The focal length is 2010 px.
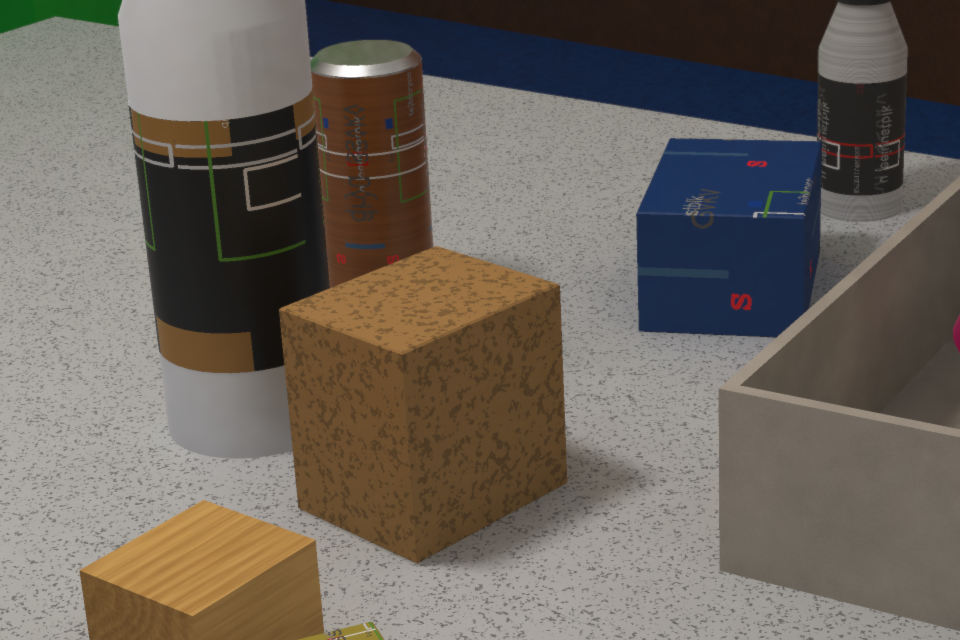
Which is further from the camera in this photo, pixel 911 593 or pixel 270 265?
pixel 270 265

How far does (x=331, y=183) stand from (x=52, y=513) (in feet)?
0.715

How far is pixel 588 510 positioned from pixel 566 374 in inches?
5.14

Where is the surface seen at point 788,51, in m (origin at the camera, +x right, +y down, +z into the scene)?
(0.571, -0.497, 3.724)

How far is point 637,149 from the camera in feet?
3.982

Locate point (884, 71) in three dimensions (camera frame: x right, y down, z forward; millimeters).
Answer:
(211, -130, 1049)

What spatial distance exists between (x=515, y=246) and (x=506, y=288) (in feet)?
0.954

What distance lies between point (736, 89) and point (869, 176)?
2655mm

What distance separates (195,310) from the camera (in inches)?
32.82

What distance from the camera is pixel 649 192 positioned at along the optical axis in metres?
0.960

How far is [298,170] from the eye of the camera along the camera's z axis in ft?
2.705

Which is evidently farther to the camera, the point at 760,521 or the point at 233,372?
the point at 233,372

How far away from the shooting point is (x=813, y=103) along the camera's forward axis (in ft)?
11.769

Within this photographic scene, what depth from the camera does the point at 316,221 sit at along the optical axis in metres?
0.844

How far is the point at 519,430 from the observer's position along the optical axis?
790mm

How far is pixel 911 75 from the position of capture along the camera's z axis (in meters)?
3.573

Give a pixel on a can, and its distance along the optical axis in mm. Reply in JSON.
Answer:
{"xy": [371, 155], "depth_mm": 934}

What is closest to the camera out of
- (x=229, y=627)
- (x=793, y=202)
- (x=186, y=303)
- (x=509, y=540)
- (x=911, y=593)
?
(x=229, y=627)
